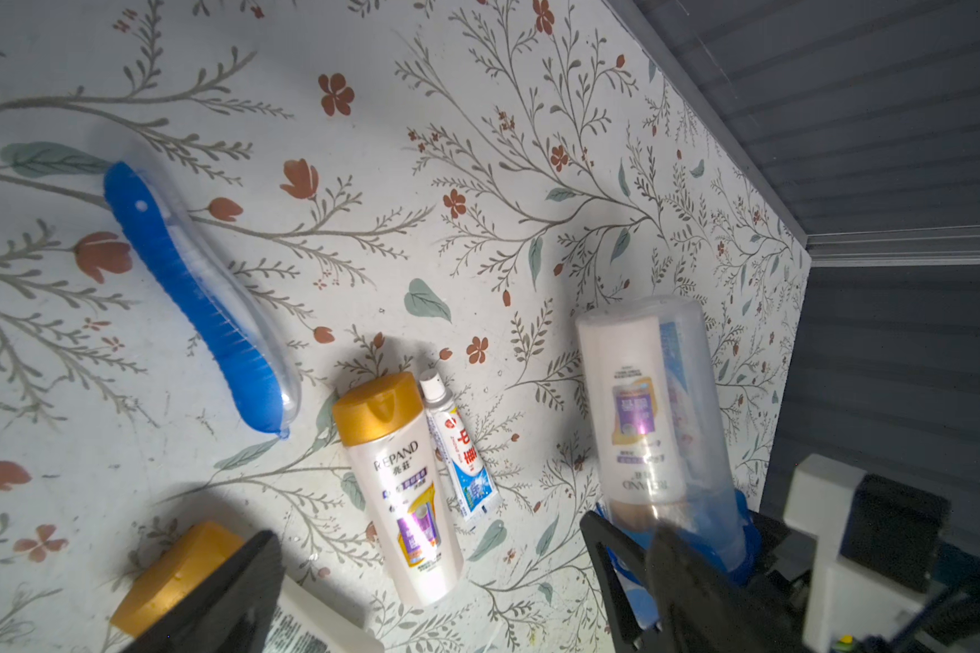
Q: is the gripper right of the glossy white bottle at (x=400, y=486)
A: yep
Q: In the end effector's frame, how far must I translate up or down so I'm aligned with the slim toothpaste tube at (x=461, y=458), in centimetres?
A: 7 down
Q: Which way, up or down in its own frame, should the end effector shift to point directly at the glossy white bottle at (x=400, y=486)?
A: down
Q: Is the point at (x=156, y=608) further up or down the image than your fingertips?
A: down
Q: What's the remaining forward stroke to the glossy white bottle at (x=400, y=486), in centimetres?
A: 7
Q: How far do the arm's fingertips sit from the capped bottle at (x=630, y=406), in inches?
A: 5
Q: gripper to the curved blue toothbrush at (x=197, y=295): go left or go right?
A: left
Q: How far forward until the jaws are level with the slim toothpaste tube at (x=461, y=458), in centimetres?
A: 10
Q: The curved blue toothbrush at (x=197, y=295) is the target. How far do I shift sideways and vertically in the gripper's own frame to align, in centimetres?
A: 9 to the left, 4 up
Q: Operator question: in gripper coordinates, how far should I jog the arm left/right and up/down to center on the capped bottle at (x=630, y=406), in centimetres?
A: 9 to the right, 3 down
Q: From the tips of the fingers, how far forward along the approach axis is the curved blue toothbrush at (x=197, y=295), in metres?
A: 0.07
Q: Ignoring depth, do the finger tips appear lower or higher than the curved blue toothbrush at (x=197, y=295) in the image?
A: lower
